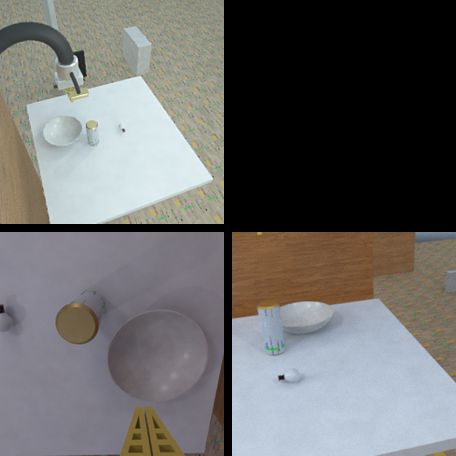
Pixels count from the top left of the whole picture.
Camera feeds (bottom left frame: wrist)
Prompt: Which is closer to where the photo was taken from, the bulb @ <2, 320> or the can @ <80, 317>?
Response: can

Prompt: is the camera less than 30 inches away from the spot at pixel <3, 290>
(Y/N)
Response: Y

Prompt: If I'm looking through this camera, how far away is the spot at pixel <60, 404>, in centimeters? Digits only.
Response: 46.7

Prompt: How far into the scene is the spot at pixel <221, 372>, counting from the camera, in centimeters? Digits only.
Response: 60.8

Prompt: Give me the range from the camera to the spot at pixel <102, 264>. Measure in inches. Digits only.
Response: 14.2

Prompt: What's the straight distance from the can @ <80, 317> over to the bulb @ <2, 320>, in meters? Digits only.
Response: 0.189

